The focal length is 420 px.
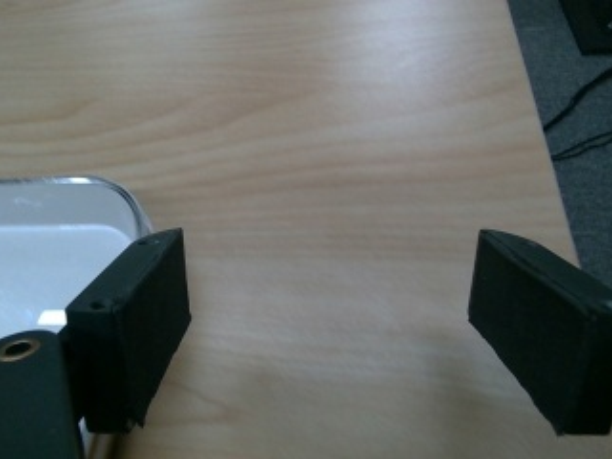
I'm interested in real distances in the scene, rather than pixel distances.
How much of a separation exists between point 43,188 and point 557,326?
15.7 centimetres

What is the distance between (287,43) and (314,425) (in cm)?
17.6

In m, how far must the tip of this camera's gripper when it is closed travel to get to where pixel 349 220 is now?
0.038

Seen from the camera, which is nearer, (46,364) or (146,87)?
(46,364)

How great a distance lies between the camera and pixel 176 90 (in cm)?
19.8

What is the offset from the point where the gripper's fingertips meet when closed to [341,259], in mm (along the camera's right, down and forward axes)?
(6, 4, 28)

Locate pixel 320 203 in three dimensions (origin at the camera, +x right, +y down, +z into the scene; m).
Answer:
(0.005, -0.010, 0.153)

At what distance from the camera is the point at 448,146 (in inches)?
6.32

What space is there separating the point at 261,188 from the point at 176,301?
0.255 feet

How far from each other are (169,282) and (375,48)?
0.160 meters

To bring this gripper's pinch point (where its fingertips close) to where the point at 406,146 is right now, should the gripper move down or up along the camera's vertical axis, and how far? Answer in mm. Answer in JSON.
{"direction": "up", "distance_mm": 39}

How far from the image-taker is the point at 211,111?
0.613ft

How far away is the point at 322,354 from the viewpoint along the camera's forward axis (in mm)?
124

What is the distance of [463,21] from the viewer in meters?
0.201

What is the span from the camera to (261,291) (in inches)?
5.40

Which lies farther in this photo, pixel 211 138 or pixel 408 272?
pixel 211 138

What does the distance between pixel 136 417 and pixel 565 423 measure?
0.072m

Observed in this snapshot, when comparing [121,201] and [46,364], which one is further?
[121,201]

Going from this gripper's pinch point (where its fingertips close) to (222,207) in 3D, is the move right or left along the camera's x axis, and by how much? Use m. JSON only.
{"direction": "left", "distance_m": 0.038}

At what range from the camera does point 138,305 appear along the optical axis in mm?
71

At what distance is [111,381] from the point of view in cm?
6.7

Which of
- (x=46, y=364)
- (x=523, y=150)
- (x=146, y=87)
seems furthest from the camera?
(x=146, y=87)

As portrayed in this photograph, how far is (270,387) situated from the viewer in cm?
12.1

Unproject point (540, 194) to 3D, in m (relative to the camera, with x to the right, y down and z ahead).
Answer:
(0.081, -0.012, 0.145)

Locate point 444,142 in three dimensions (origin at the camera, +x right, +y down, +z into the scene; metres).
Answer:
(0.054, -0.034, 0.162)

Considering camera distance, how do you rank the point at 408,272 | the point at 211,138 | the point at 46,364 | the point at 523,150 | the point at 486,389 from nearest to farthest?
the point at 46,364 < the point at 486,389 < the point at 408,272 < the point at 523,150 < the point at 211,138

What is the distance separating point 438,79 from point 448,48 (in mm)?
22
